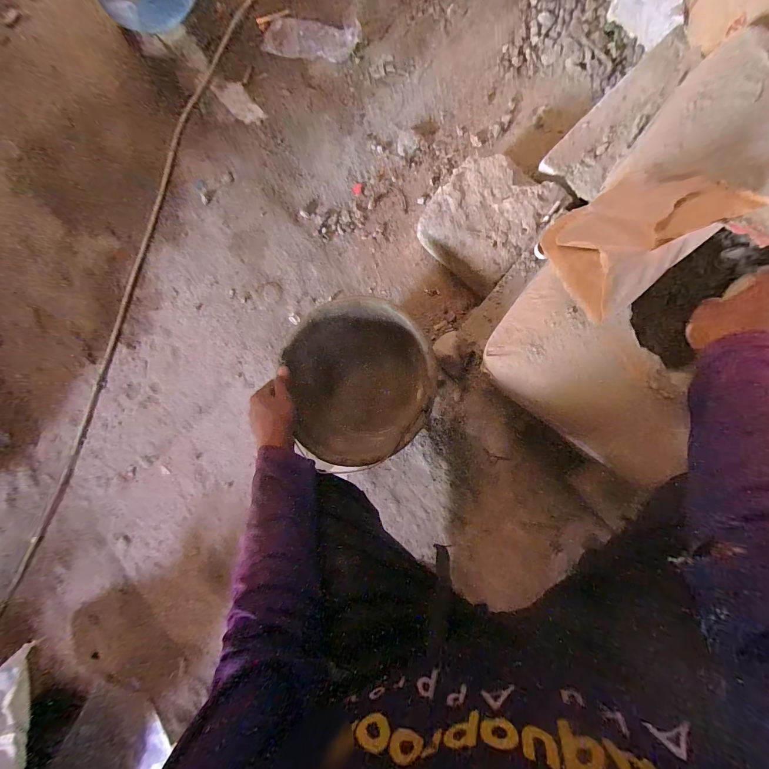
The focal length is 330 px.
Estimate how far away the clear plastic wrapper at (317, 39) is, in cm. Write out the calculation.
Opposite edges: (263, 37), (361, 40)
Physical span ≈ 22.1 cm
Span in the image = √((361 − 263)² + (40 − 37)²) = 98 px
Depth = focal length × physical span ÷ span in the image = 330 × 22.1 ÷ 98 = 74.4 cm
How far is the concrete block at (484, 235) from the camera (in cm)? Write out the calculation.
Opposite edges: (560, 185), (470, 289)
Physical span ≈ 25.9 cm
Span in the image = √((560 − 470)² + (289 − 185)²) = 138 px
Depth = focal length × physical span ÷ span in the image = 330 × 25.9 ÷ 138 = 61.9 cm
